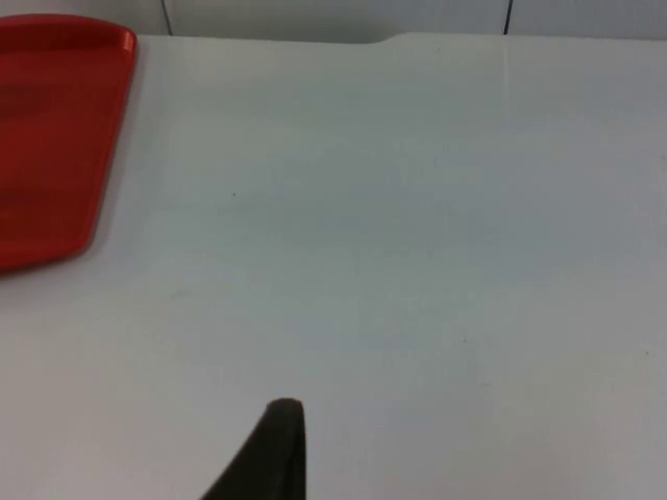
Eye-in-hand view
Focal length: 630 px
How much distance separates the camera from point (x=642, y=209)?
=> Maybe 54.0 cm.
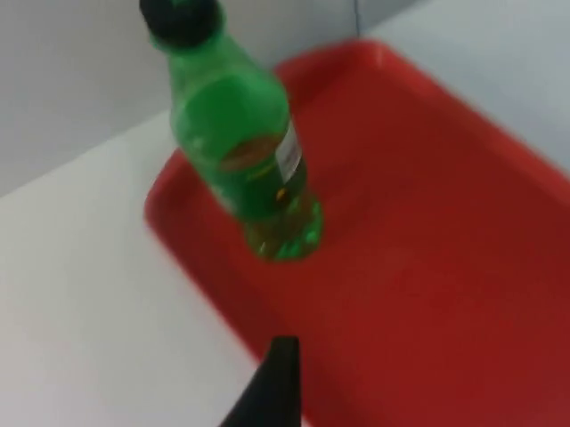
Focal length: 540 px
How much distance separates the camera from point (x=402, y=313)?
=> Maybe 38.5 cm.
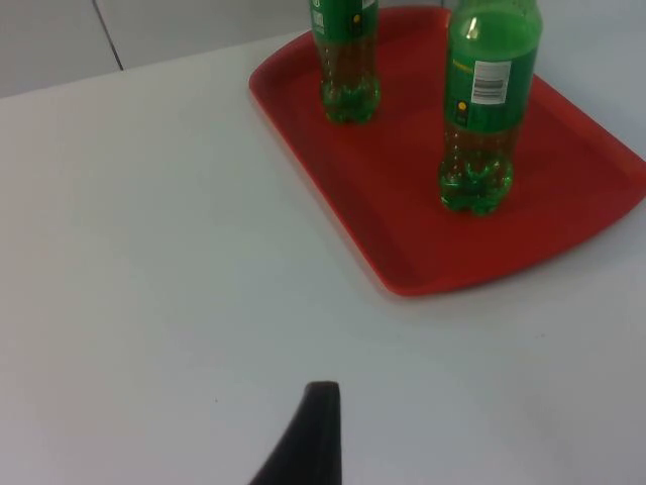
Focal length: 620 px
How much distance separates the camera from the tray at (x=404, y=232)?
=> Maybe 52.7 cm.
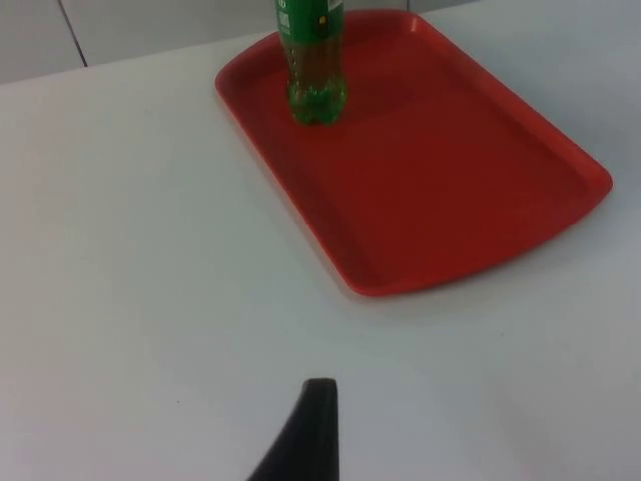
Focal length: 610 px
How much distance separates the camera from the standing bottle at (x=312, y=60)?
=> Maybe 56.7 cm.
